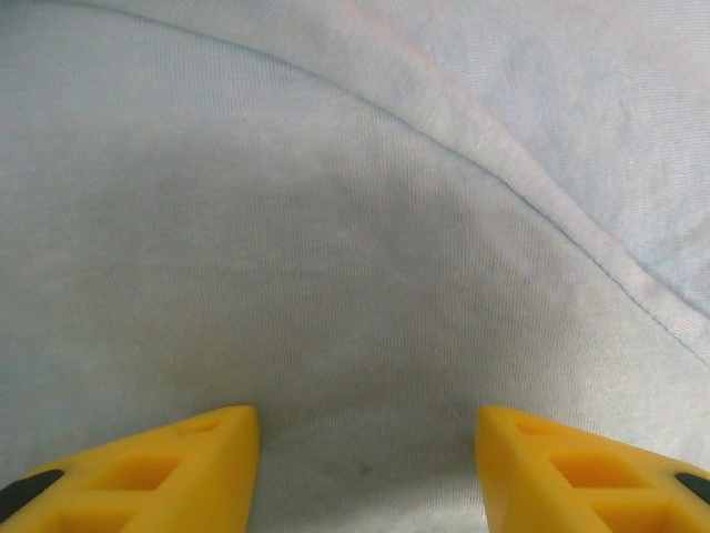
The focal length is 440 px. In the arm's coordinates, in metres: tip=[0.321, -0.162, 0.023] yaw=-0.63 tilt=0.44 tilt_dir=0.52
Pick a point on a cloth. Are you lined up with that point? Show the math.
Cloth: pixel (368, 221)
Spot straight below the gripper: (360, 418)
Gap right in the image ≈ 0.002 m
Gap up in the image ≈ 0.045 m
Image right, in the arm's axes = (cos(yaw), sin(yaw)) = (cos(-0.63), sin(-0.63)) = (0.808, -0.589)
Image up, in the arm's axes = (-sin(yaw), cos(yaw)) = (0.589, 0.808)
Move = gap right · image right + gap up · image up = 0.002 · (0.808, -0.589) + 0.045 · (0.589, 0.808) = (0.028, 0.035) m
Goal = tip + move = (0.321, -0.162) + (0.028, 0.035) = (0.349, -0.127) m
Length of the move = √(0.028² + 0.035²) = 0.045 m
Lined up (within 0.02 m)? 0.045 ≥ 0.02, so no
